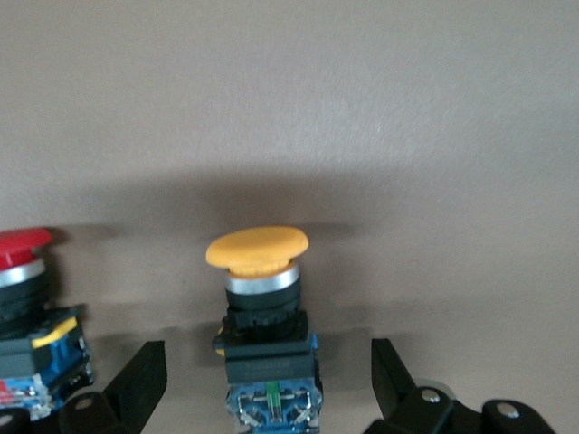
What lateral offset do the fingertips have to make up to be aligned with the red button at (16, 243)?
A. right: 94 mm
B. left: 94 mm
B. left: 94 mm
In the gripper's own coordinates, how far up or down is the red button at (16, 243) from its approach axis?
A. up: 53 mm
B. down: 53 mm
A. up: 53 mm
lateral offset of the yellow button at (256, 252) from the gripper fingers?
Left: 2 mm.
